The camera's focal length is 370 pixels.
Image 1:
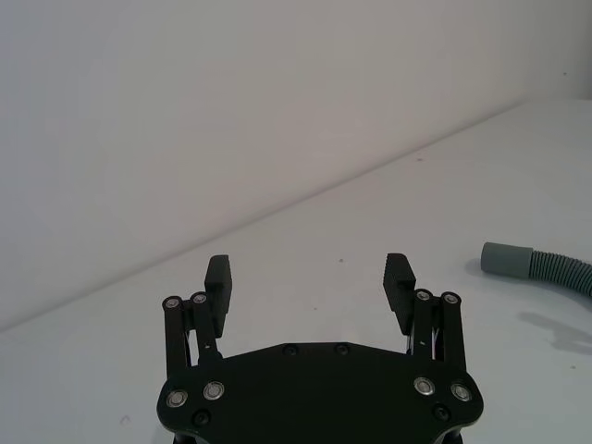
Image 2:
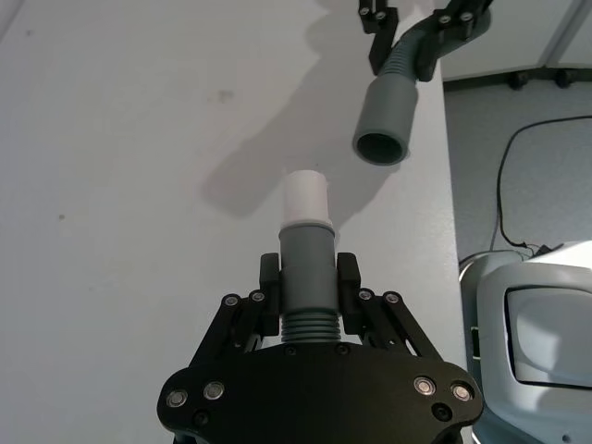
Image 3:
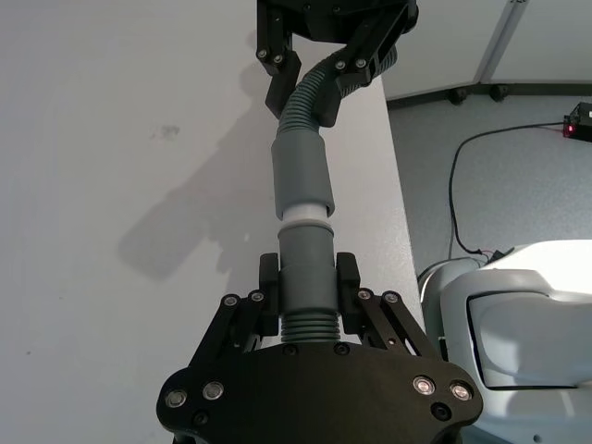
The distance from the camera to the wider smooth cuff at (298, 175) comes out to 17.6 cm.
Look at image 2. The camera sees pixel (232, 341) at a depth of 13.0 cm.
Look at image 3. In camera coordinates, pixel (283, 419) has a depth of 9.8 cm.
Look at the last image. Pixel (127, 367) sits 24.9 cm from the camera.
